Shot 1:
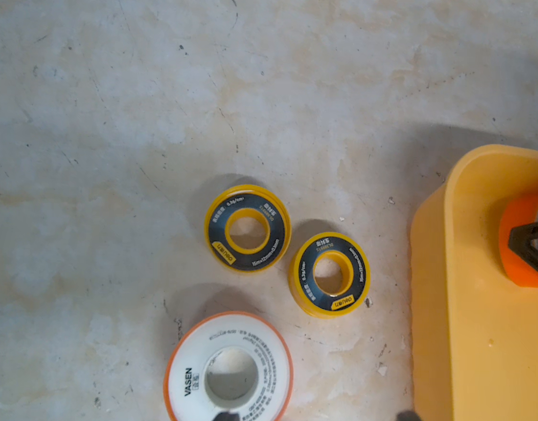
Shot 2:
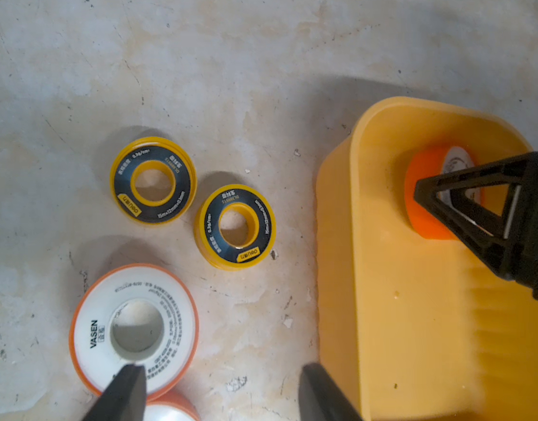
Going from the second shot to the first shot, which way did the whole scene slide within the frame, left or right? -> Right.
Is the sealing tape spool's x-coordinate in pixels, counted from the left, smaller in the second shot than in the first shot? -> Yes.
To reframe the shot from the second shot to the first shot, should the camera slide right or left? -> Left.
